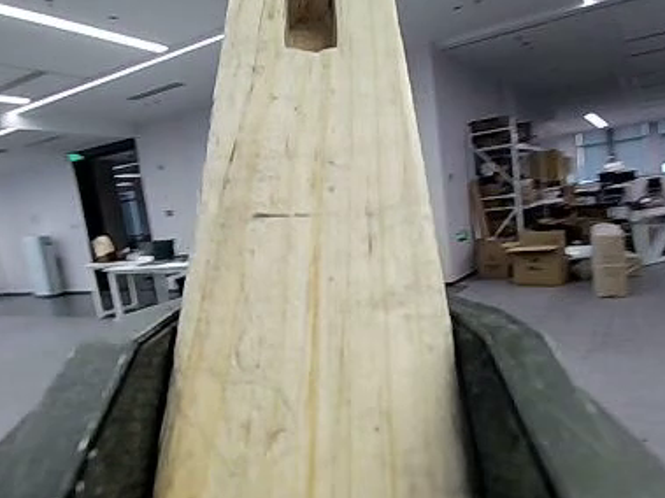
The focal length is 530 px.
**Question:** Estimate depth: the surface at x=365, y=358.
[A] 0.255 meters [B] 0.141 meters [C] 0.462 meters [D] 0.078 meters
**Answer:** [D] 0.078 meters

**Question:** Estimate the camera's range to the surface at x=276, y=228.
[A] 0.091 meters [B] 0.045 meters
**Answer:** [A] 0.091 meters

**Question:** Is the surface at x=406, y=400 more than 0.04 meters from where the picture was taken?
[A] No [B] Yes
**Answer:** [B] Yes

**Question:** Estimate the distance between the camera and the surface at x=374, y=258.
[A] 0.087 meters [B] 0.042 meters
**Answer:** [A] 0.087 meters

